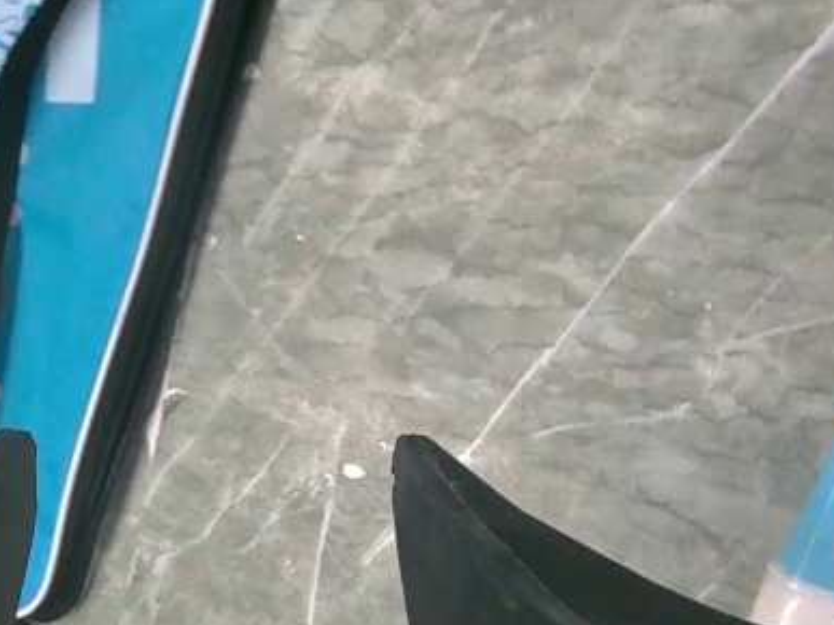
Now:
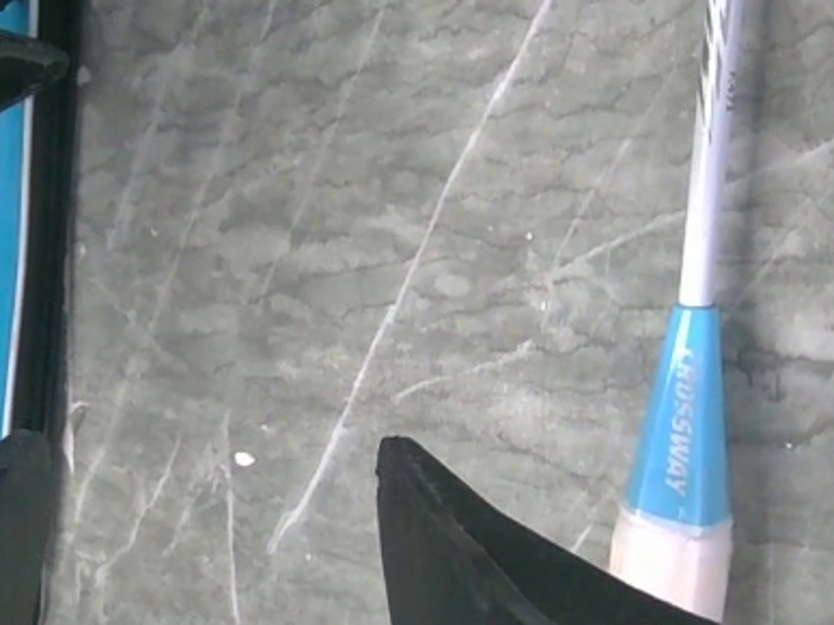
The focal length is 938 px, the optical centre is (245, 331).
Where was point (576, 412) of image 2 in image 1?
[722, 477]
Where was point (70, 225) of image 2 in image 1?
[204, 214]
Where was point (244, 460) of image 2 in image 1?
[353, 472]
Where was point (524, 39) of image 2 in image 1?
[742, 124]
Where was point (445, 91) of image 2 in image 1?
[648, 157]
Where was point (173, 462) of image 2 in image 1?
[272, 463]
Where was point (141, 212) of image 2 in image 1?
[289, 215]
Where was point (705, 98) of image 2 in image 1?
out of view
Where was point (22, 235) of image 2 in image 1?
[155, 216]
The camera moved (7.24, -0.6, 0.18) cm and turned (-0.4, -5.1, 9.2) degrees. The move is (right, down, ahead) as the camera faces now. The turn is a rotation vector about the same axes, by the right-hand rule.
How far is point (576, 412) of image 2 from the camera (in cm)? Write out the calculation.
Same point in image 1: (722, 477)
Lens distortion: small
Without the rotation = (722, 477) rotated by (0.4, 5.1, -9.2) degrees = (850, 389)
Parallax in x = 850 − 576 = 274 px
Pixels from centre = 850 − 245 = 605 px
Depth = (focal length × move right − pixels from centre × move ahead) ÷ parallax = (938 × 7.24 − 605 × 0.18) ÷ 274 = (6791.12 − 108.9) ÷ 274 = 6682.22 ÷ 274 = 24.4 cm
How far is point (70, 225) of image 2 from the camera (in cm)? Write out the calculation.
Same point in image 1: (204, 214)
Lens distortion: small
Without the rotation = (204, 214) rotated by (0.4, 5.1, -9.2) degrees = (268, 209)
Parallax in x = 268 − 70 = 198 px
Pixels from centre = 268 − 245 = 23 px
Depth = (focal length × move right − pixels from centre × move ahead) ÷ parallax = (938 × 7.24 − 23 × 0.18) ÷ 198 = (6791.12 − 4.14) ÷ 198 = 6786.98 ÷ 198 = 34.3 cm
